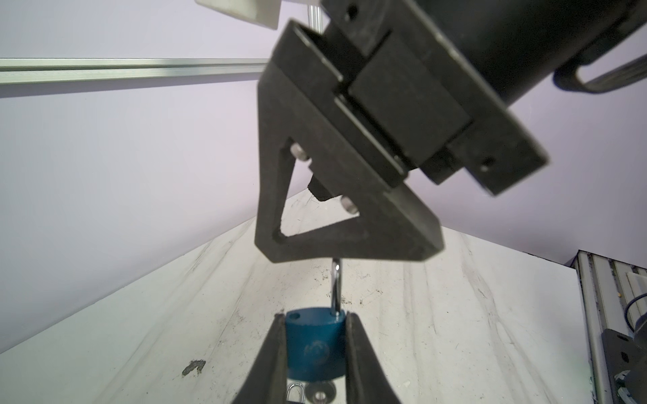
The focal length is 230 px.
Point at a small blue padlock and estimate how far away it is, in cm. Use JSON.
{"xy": [315, 326], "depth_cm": 8.9}
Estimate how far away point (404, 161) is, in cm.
6.3
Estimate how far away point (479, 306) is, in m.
0.400
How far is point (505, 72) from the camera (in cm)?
6.6
